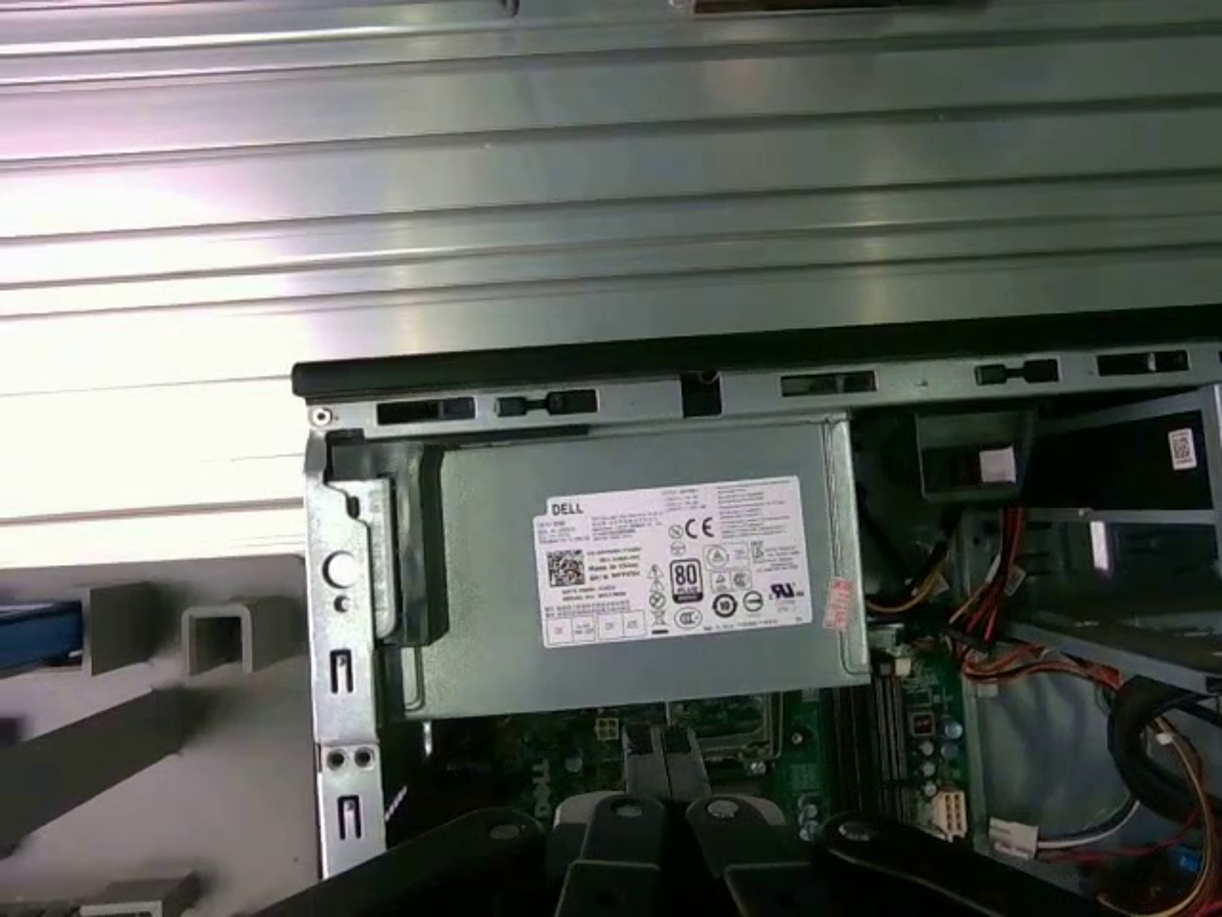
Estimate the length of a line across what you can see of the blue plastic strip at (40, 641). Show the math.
Real size ≈ 2.5 cm
Endpoints: (38, 605), (43, 666)
Size in the image = sqrt((43 - 38)^2 + (666 - 605)^2) = 61 px
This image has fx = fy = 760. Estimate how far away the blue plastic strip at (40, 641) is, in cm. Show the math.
Depth = focal length * real size / size in the image = 760 * 2.5 / 61 = 31.1 cm
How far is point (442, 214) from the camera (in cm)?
38.3
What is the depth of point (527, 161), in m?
0.385
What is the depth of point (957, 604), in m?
0.340
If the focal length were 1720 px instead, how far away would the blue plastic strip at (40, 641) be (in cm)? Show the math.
Depth = focal length * real size / size in the image = 1720 * 2.5 / 61 = 70.5 cm
